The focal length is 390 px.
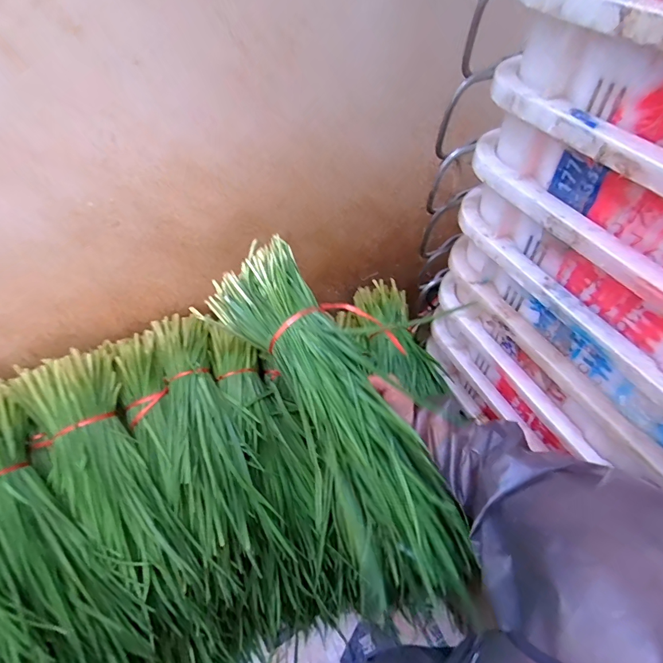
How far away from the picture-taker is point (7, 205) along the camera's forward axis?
20.96 inches

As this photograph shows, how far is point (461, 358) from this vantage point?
66.3cm

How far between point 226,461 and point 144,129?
0.52 metres

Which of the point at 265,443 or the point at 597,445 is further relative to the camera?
the point at 265,443

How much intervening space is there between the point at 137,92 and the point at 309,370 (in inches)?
16.49

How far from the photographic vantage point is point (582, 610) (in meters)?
0.23

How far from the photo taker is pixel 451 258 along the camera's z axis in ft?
1.98

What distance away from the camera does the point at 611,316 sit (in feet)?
1.32

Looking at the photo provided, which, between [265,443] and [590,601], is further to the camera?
[265,443]

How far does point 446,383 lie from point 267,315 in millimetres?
378

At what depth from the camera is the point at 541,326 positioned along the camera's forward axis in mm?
494

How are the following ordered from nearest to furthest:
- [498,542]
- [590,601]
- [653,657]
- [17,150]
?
[653,657], [590,601], [498,542], [17,150]

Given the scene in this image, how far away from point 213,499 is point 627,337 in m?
0.62

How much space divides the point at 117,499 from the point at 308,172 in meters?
0.64

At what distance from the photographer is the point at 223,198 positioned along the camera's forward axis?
0.66m

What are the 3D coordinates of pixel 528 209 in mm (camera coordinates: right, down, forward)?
(207, -129, 413)

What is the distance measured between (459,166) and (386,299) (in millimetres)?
356

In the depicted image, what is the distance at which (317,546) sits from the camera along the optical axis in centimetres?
71.8

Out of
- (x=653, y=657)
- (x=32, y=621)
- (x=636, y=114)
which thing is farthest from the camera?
(x=32, y=621)

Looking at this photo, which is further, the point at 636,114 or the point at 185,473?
the point at 185,473

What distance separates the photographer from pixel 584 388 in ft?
1.47

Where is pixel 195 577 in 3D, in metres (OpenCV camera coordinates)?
(-0.226, 0.410, 0.655)

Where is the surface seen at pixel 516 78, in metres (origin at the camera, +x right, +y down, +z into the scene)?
(0.188, -0.257, 0.400)
